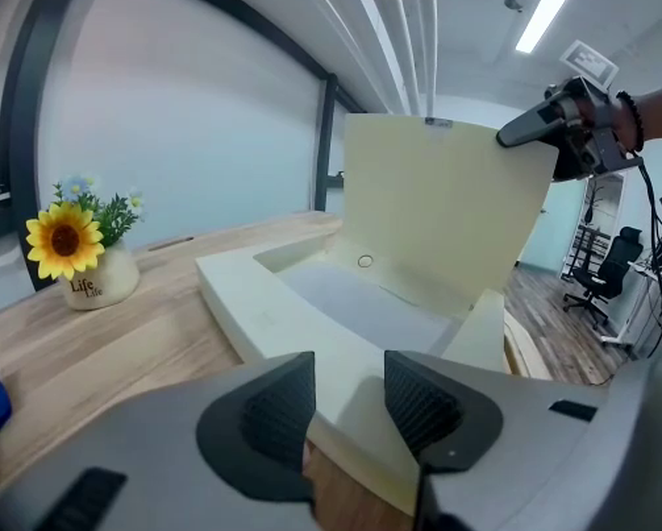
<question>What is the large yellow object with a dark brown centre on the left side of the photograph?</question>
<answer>A sunflower, apparently artificial</answer>
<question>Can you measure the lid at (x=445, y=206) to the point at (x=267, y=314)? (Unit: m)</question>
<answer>0.25m</answer>
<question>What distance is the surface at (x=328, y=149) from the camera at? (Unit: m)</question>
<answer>1.47m</answer>
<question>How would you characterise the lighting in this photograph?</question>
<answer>The scene is brightly and fairly evenly lit, with a lit ceiling fixture visible at the upper right.</answer>
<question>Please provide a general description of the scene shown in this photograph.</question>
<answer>The photograph shows an indoor, office-like room in which an open, pale box rests on a wood-grain table. One gripper's jaws fill the foreground, while another device, held by a person at the right, touches the upright panel of the box. A small pot of flowers stands to the left, and a desk chair is visible in the background.</answer>
